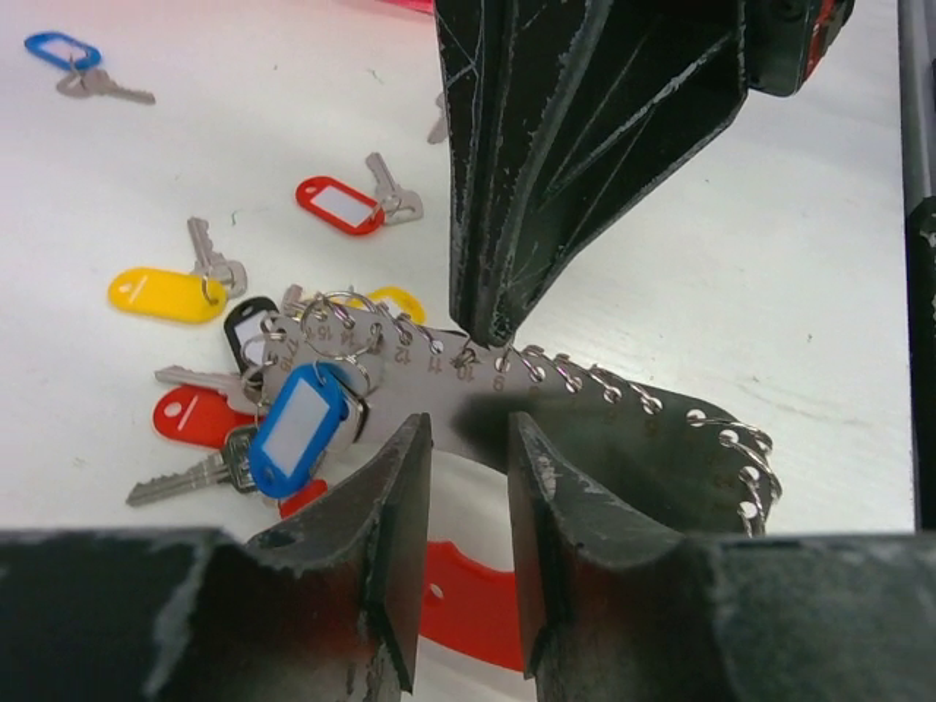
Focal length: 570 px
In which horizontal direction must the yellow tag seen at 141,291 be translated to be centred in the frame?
Right
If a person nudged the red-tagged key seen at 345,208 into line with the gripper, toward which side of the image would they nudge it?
Right
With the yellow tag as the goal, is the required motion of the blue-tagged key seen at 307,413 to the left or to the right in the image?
Left
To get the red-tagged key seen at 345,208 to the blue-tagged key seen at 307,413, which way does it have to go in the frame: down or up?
Down
